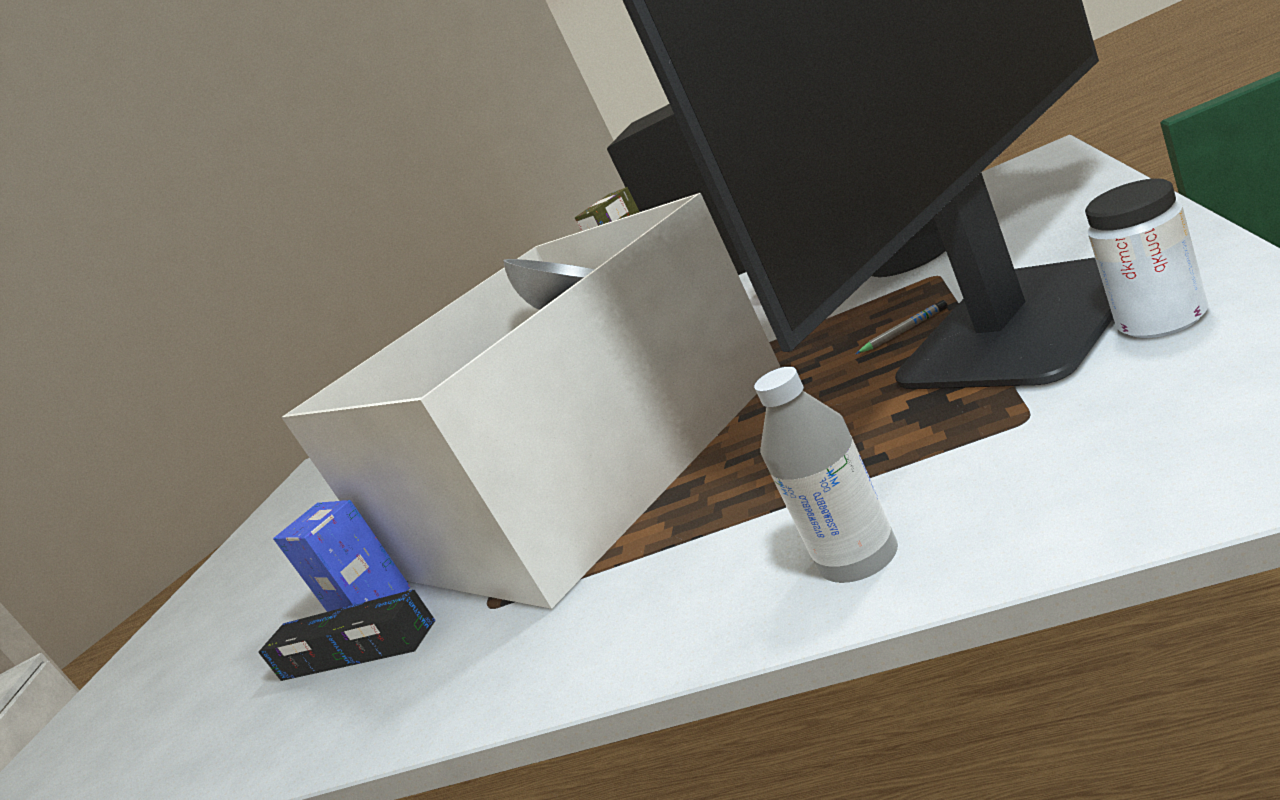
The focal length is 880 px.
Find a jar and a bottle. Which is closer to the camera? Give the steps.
Jar: pixel (1146, 258), depth ≈ 68.0 cm
Bottle: pixel (823, 481), depth ≈ 59.0 cm
Comparison: 59.0 < 68.0
Closer to the camera: bottle
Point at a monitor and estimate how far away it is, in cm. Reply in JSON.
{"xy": [879, 156], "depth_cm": 69.2}
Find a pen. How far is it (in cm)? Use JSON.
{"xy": [904, 326], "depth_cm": 93.5}
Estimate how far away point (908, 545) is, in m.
0.628
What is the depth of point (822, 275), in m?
0.646
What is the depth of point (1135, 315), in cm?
70.8
